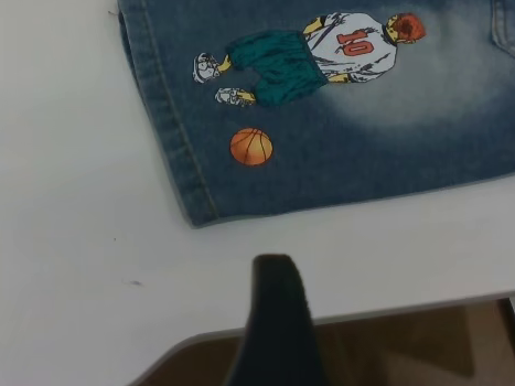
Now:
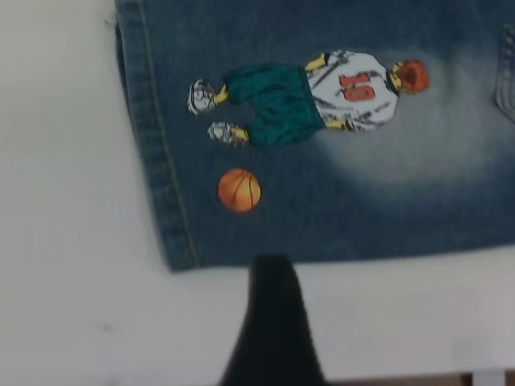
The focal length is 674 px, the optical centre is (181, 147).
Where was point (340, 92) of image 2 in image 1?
[339, 49]
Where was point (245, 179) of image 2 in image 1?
[256, 136]
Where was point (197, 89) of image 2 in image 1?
[201, 61]
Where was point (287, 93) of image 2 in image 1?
[288, 55]
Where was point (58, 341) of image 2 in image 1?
[89, 297]
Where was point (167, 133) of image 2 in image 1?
[176, 103]
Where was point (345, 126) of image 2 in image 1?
[348, 79]
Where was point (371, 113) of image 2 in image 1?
[371, 64]
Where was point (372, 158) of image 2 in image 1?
[377, 105]
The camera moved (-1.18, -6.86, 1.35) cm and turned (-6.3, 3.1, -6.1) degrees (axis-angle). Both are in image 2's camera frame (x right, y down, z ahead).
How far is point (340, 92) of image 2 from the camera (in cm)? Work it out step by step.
In image 1: (339, 49)
Lens distortion: small
Without the rotation = (339, 49) rotated by (6.3, -3.1, 6.1) degrees = (317, -11)
Disparity in y = -11 - 92 = -103 px
Pixels from centre = -11 - 147 = -158 px
Depth = (focal length * move down - pixels from centre * move ahead) / disparity = (674 * (-6.86) - (-158) * 1.35) / (-103) = (-4623.64 - (-213.3)) / (-103) = -4410.34 / (-103) = 42.8 cm
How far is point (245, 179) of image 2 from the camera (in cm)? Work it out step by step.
In image 1: (256, 136)
Lens distortion: small
Without the rotation = (256, 136) rotated by (6.3, -3.1, 6.1) degrees = (224, 68)
Disparity in y = 68 - 179 = -111 px
Pixels from centre = 68 - 147 = -79 px
Depth = (focal length * move down - pixels from centre * move ahead) / disparity = (674 * (-6.86) - (-79) * 1.35) / (-111) = (-4623.64 - (-106.65)) / (-111) = -4516.99 / (-111) = 40.7 cm
